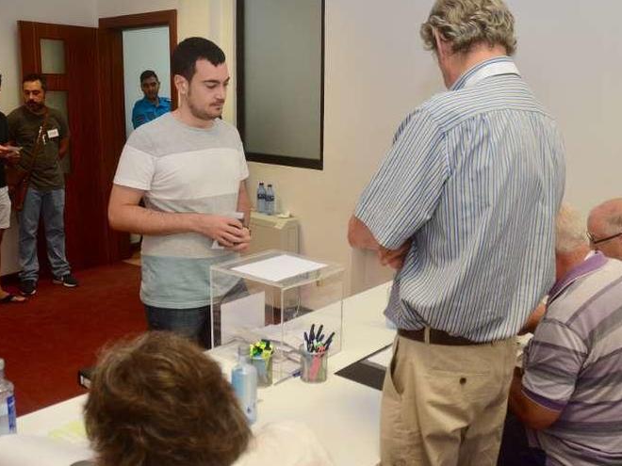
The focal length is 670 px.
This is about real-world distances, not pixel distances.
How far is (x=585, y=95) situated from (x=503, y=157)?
225 centimetres

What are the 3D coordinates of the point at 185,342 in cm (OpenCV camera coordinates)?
(-19, 16, 99)

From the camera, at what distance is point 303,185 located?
470 centimetres

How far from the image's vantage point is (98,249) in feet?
20.0

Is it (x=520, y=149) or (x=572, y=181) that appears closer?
(x=520, y=149)

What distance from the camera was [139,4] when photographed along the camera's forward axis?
18.0ft

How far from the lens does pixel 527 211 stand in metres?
1.35

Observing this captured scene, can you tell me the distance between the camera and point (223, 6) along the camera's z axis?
16.0 feet

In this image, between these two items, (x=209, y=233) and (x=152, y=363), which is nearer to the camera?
(x=152, y=363)

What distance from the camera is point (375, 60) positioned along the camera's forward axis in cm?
409

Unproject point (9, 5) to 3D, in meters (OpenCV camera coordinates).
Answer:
(-2.35, -1.78, 5.23)

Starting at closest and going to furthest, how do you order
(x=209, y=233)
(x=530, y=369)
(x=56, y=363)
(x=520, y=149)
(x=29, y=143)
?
(x=520, y=149) → (x=530, y=369) → (x=209, y=233) → (x=56, y=363) → (x=29, y=143)

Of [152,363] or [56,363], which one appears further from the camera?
[56,363]

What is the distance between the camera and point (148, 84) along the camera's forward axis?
605 centimetres

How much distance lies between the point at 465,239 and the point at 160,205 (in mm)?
1301

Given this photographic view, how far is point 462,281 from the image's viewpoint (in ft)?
4.36

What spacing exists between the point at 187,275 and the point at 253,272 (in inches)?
11.8

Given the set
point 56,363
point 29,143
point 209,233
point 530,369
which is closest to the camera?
point 530,369

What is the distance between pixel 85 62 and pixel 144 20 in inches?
27.4

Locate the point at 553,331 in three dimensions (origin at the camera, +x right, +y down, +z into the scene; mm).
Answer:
(619, 253, 1700)

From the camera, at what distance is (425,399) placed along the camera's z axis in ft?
4.56

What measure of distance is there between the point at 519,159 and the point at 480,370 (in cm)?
45

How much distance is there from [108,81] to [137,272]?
5.58 ft
